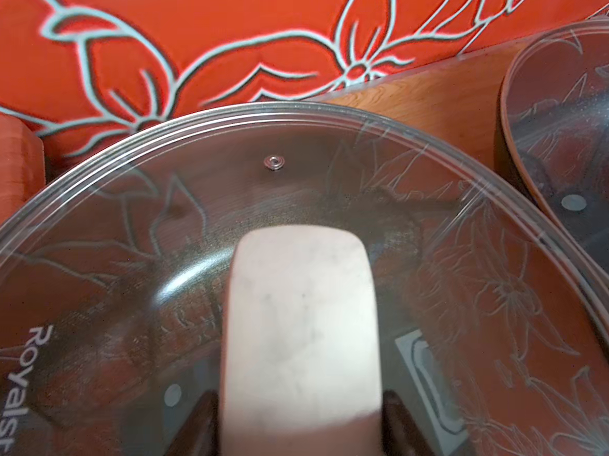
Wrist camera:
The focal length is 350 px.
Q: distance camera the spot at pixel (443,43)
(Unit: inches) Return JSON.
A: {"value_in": 16.8}
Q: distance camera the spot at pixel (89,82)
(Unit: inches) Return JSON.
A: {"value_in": 11.1}
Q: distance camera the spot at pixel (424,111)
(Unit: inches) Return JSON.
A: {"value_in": 14.6}
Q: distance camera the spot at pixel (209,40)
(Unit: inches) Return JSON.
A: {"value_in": 11.7}
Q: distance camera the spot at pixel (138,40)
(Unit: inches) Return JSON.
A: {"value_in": 10.7}
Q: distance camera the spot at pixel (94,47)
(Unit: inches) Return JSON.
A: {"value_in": 10.4}
